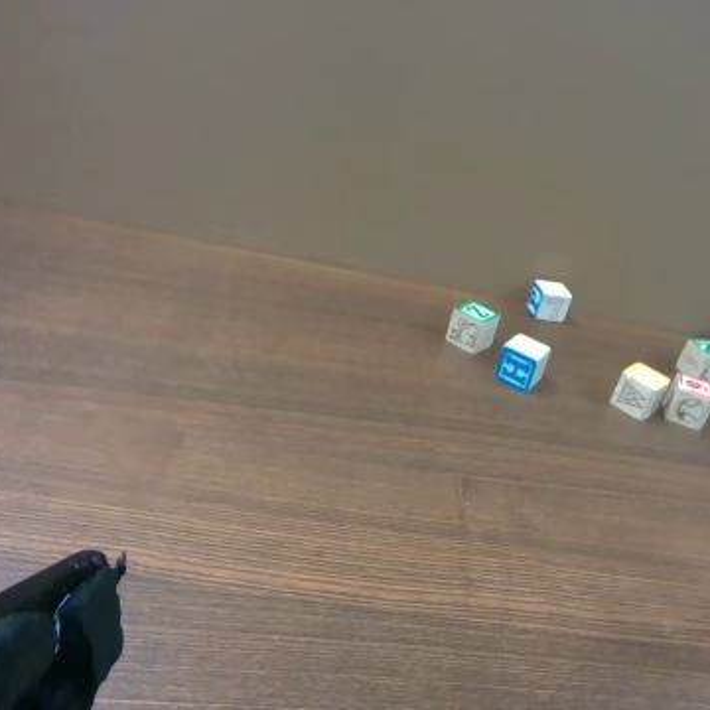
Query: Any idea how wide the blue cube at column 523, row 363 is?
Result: ~3.7 cm
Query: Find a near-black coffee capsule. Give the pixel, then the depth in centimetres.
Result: no near-black coffee capsule visible
